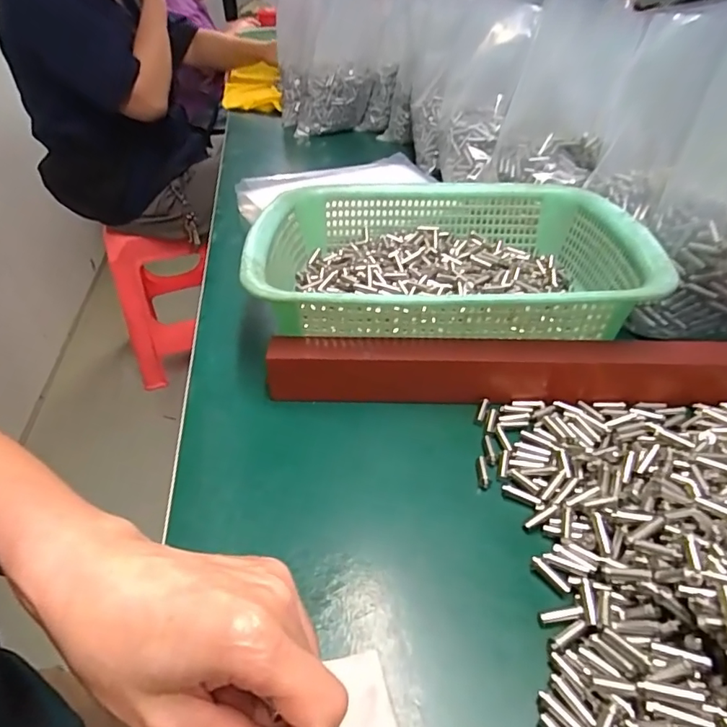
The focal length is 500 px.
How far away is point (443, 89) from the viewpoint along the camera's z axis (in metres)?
0.703

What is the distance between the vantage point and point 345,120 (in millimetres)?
912

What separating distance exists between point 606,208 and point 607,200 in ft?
0.055

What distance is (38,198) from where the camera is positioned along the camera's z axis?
1.236 m

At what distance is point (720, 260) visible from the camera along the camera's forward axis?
0.345 m

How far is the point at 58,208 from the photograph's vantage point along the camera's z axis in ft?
4.112

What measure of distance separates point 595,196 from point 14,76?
1172 millimetres

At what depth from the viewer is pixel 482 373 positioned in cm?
33.4

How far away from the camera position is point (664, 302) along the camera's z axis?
0.380 meters

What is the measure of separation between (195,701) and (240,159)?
31.67 inches

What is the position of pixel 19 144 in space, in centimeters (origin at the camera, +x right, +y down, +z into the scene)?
(-78.8, -50.1, 115.1)

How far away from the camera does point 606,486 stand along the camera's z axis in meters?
0.271

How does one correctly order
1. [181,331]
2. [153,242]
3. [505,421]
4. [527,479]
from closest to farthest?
1. [527,479]
2. [505,421]
3. [153,242]
4. [181,331]

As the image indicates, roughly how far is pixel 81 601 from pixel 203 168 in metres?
1.232

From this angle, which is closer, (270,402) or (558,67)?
(270,402)

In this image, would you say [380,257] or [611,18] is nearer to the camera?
[380,257]

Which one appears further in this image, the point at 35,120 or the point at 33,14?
the point at 35,120

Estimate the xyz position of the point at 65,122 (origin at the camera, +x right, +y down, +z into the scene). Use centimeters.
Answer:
(-62.9, -51.0, 106.2)

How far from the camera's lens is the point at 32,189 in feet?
4.011

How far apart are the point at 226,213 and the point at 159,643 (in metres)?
0.547

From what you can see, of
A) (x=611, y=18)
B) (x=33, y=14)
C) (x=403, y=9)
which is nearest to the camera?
(x=611, y=18)

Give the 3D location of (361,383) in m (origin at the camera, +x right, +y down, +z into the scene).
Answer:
(-0.001, 0.013, 0.340)

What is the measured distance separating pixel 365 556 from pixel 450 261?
270 mm
